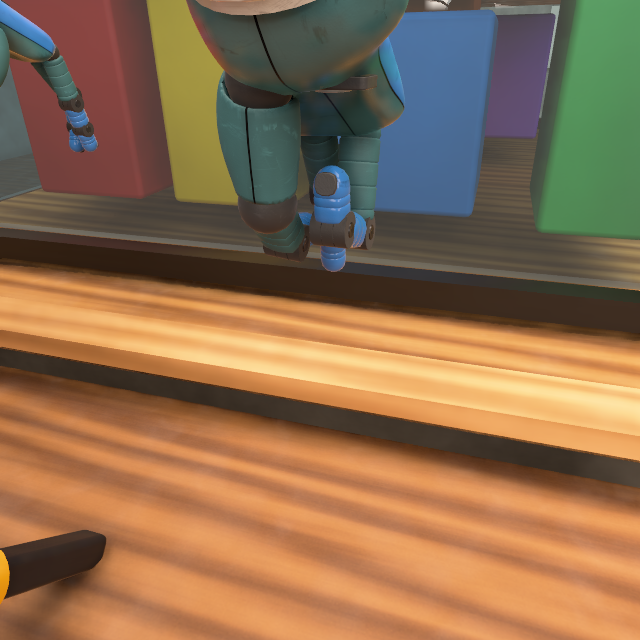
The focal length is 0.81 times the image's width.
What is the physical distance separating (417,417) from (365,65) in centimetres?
29.2

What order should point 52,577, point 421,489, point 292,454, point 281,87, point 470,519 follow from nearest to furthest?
point 281,87, point 52,577, point 470,519, point 421,489, point 292,454

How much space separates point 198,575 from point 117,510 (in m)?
0.09

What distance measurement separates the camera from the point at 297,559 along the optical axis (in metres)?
0.34

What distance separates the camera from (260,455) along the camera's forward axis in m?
0.43

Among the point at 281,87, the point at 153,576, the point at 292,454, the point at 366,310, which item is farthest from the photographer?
the point at 366,310

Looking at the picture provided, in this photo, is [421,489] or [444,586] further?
[421,489]

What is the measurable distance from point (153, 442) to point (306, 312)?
0.658ft

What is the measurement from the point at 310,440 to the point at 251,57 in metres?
0.36

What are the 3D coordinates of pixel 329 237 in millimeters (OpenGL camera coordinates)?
(4, 32, -201)

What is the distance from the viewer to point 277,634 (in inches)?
11.82

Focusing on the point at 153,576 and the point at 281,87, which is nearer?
the point at 281,87

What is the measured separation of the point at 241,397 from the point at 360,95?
0.49 metres

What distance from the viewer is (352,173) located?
0.719ft

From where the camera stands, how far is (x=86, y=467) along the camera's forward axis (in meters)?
0.42

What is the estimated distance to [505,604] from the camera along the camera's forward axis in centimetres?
31.4

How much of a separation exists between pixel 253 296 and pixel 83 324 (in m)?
0.18

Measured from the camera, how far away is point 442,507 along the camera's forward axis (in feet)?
1.25

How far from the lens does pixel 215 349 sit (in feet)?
1.50

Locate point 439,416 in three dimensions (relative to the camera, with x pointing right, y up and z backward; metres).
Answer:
(0.089, -0.072, -0.390)

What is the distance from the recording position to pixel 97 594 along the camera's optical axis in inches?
12.77

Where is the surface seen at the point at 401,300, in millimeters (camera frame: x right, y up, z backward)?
(84, 20, -539)
